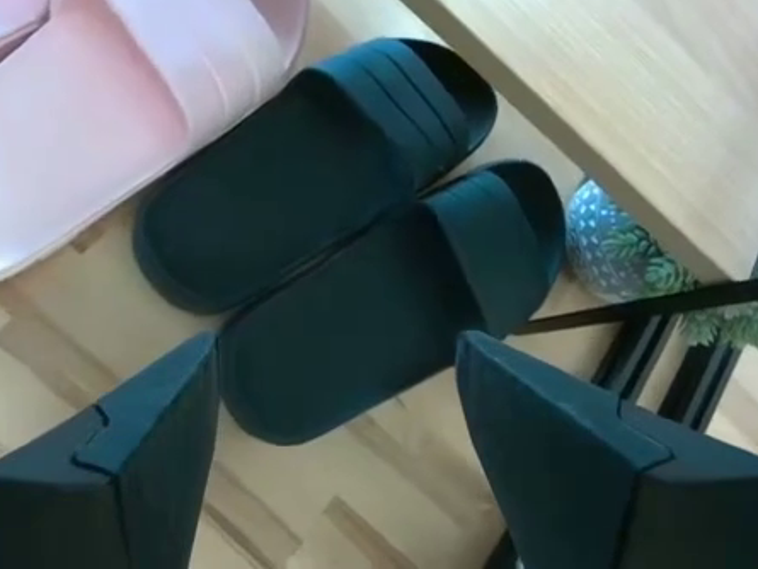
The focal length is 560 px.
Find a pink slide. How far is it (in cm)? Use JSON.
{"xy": [160, 51], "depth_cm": 24.1}
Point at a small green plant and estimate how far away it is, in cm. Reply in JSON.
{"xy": [743, 324], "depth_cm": 28.3}
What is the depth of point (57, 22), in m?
0.26
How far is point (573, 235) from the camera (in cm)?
35.6
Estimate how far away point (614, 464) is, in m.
0.06
